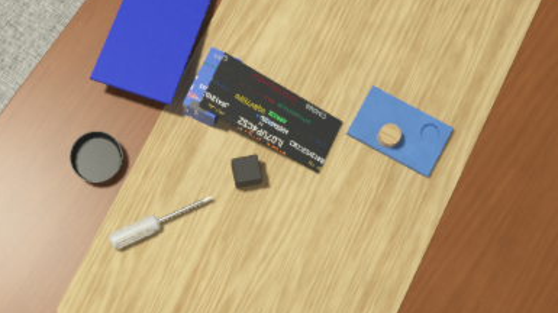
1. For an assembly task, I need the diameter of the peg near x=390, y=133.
2.6 cm.
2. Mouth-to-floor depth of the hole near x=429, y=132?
0.6 cm.
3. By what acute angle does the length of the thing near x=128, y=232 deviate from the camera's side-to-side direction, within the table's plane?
26°.
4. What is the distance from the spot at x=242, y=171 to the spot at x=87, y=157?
19.5 cm.
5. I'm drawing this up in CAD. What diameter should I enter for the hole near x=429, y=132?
2.3 cm.
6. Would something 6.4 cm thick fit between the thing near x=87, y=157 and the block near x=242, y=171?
Yes.
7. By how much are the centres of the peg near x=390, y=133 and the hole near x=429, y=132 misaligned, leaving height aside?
5.3 cm.
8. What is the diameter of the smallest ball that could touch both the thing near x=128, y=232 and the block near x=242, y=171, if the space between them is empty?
3.3 cm.
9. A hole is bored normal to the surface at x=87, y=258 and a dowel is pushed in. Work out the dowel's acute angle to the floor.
83°.
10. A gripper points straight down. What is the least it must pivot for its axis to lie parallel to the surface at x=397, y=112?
90°.
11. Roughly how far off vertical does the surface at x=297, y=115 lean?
70°.
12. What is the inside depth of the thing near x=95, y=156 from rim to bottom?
1.9 cm.
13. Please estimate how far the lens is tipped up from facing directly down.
14°.
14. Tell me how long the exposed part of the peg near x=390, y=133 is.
2.0 cm.
